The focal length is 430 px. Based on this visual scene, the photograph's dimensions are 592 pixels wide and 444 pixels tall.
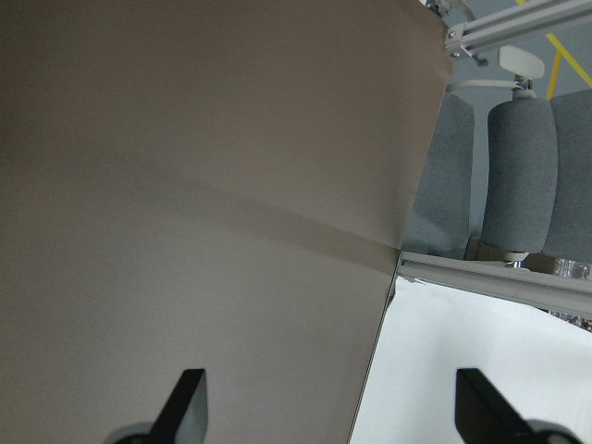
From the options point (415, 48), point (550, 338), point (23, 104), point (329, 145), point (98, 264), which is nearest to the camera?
point (23, 104)

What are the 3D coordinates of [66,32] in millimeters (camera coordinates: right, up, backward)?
(-175, 142, -323)

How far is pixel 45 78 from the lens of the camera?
317mm

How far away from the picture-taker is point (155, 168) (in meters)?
0.364

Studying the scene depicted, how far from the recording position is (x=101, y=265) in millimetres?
344

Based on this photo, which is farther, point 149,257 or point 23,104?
point 149,257

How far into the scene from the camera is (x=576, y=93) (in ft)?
3.331

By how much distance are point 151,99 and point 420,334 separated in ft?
1.456

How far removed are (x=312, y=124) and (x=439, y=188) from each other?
72.6 centimetres

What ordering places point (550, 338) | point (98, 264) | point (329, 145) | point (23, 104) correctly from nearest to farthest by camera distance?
point (23, 104), point (98, 264), point (329, 145), point (550, 338)

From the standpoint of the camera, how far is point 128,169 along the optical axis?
1.154ft

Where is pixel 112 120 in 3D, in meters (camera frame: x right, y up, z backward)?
(-0.148, 0.080, -0.344)

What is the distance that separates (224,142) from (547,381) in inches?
28.63

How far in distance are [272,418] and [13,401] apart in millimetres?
231

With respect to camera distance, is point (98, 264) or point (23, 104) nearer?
point (23, 104)

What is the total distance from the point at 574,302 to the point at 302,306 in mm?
255

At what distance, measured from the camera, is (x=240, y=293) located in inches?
16.26

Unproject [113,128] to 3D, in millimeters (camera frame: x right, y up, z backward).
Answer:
(-148, 74, -344)

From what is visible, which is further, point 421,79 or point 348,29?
point 421,79

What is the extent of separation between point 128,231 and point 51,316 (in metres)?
0.085

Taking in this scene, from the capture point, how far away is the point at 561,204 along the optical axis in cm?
100.8

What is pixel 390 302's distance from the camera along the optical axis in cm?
52.9

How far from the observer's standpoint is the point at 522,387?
721 mm
